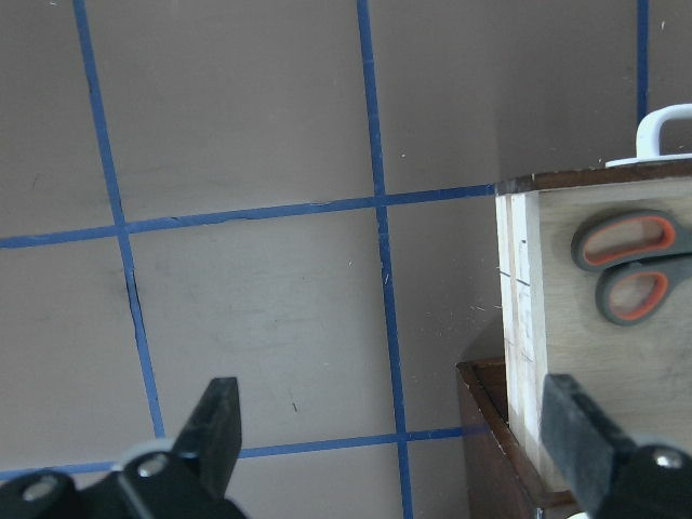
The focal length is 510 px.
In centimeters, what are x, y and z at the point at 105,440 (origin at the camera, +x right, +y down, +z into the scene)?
(-24.8, 18.1, 50.1)

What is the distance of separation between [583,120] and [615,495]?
0.43 meters

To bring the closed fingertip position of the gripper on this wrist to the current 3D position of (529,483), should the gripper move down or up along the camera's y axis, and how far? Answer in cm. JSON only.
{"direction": "down", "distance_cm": 9.9}

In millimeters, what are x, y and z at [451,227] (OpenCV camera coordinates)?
(89, -28, 467)

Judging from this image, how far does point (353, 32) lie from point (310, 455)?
1.317 ft

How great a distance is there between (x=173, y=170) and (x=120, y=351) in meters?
0.18

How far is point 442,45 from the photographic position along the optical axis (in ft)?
1.44

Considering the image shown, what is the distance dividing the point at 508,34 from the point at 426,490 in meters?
0.44

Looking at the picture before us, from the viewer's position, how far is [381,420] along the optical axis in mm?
501

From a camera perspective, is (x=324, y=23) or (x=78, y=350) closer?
(x=324, y=23)

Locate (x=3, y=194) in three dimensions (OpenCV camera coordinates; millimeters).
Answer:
(-318, -58, 456)

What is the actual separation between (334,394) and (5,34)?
43.5 cm

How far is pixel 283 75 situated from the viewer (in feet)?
1.45

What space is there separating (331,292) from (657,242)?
0.881 feet

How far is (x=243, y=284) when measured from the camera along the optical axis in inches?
18.68

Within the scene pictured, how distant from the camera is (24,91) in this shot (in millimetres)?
441

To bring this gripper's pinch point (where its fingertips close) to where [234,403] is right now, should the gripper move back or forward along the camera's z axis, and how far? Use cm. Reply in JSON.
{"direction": "back", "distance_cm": 2.4}

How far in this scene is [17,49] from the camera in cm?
43.4

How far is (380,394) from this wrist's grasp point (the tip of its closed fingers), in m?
0.35

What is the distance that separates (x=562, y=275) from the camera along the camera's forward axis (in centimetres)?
35.5

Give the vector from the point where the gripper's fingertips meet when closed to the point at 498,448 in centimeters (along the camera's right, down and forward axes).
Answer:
(8.9, 9.4, 19.4)

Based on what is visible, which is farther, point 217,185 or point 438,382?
point 438,382

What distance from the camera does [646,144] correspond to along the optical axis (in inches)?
12.23

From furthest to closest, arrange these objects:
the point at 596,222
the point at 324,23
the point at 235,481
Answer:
1. the point at 235,481
2. the point at 324,23
3. the point at 596,222

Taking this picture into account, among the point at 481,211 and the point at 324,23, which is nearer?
the point at 324,23

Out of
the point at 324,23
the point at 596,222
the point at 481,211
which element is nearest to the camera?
the point at 596,222

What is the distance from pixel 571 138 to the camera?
0.45 meters
